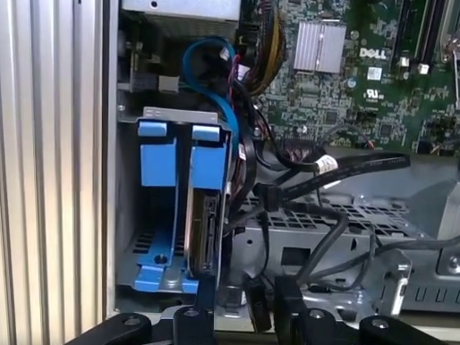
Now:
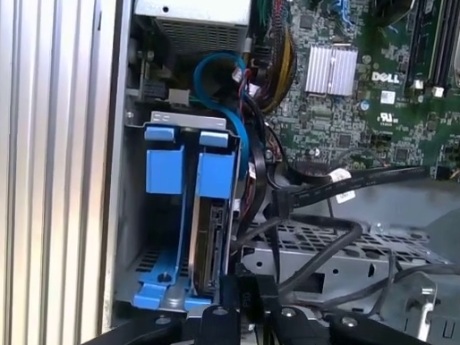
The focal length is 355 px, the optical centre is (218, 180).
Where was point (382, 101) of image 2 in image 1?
[369, 77]
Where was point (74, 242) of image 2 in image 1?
[69, 220]
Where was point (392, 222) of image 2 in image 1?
[374, 193]
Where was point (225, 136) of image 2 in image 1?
[217, 130]
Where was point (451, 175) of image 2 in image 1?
[431, 150]
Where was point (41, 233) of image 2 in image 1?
[35, 213]
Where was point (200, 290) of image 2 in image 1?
[195, 272]
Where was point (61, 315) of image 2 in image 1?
[60, 288]
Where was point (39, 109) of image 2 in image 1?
[23, 89]
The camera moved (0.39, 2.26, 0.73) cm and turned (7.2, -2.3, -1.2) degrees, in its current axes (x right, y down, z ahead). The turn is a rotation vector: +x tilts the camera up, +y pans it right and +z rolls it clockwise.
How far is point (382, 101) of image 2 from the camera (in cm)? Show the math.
Same point in image 1: (369, 77)
Lens distortion: small
With the camera's turn undone = (369, 77) rotated by (-7.2, 2.3, 1.2) degrees = (383, 126)
Disparity in y = 126 - 101 = 25 px
Pixels from centre = 126 - 180 = -54 px
Depth = (focal length * move down - pixels from centre * move ahead) / disparity = (355 * 2.26 - (-54) * 0.73) / 25 = (802.3 - (-39.42)) / 25 = 841.72 / 25 = 33.7 cm
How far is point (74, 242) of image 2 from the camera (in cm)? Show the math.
Same point in image 1: (69, 220)
Lens distortion: small
With the camera's turn undone = (69, 220) rotated by (-7.2, 2.3, 1.2) degrees = (81, 262)
Disparity in y = 262 - 242 = 20 px
Pixels from centre = 262 - 180 = 82 px
Depth = (focal length * move down - pixels from centre * move ahead) / disparity = (355 * 2.26 - 82 * 0.73) / 20 = (802.3 - 59.86) / 20 = 742.44 / 20 = 37.1 cm
